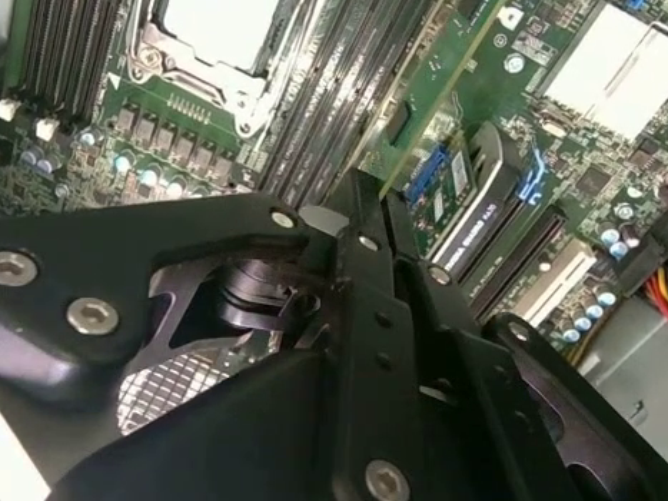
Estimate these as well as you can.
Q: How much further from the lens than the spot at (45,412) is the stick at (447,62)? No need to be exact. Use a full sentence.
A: How much farther the stick at (447,62) is than the spot at (45,412) from the camera: 7 in.
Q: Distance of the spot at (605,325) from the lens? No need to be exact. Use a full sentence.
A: The distance between the lens and the spot at (605,325) is 12 in.
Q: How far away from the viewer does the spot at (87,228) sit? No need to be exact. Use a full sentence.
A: The depth of the spot at (87,228) is 3 in.
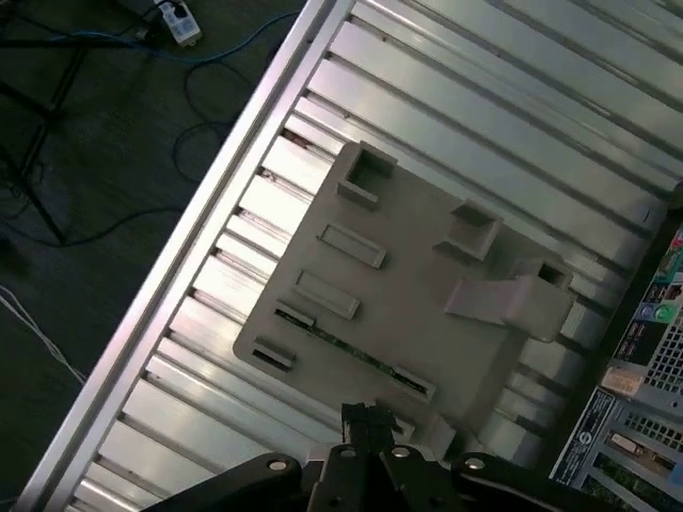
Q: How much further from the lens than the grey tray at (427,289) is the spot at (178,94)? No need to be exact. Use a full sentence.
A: How much farther the spot at (178,94) is than the grey tray at (427,289) from the camera: 33 in.
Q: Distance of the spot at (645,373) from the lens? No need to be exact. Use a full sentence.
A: The distance between the lens and the spot at (645,373) is 12 in.
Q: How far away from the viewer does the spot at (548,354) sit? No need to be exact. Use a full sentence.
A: The depth of the spot at (548,354) is 14 in.
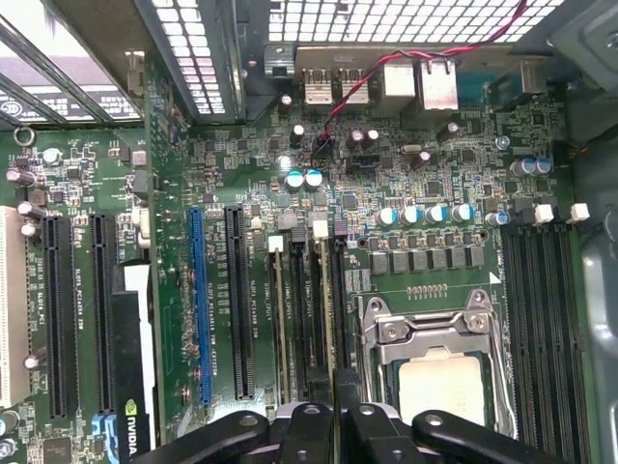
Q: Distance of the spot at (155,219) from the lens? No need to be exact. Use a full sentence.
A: The distance between the lens and the spot at (155,219) is 5 in.
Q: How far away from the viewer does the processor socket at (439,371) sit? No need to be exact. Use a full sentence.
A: The depth of the processor socket at (439,371) is 7 in.
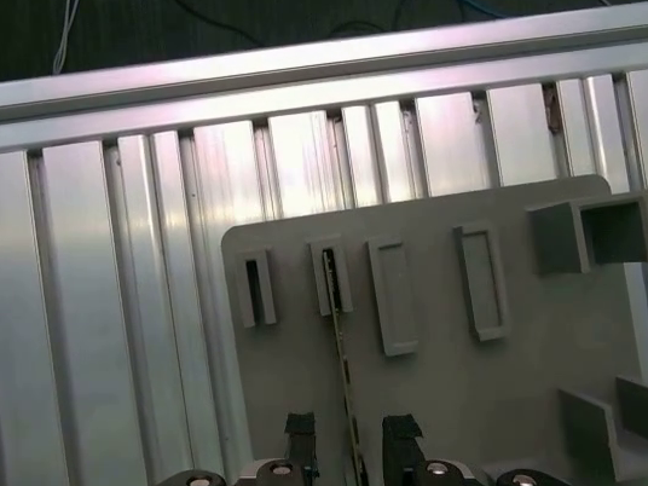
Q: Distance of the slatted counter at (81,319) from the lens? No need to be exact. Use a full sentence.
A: The distance between the lens and the slatted counter at (81,319) is 10 in.
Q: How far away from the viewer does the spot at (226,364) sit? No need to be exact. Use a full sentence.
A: The depth of the spot at (226,364) is 10 in.
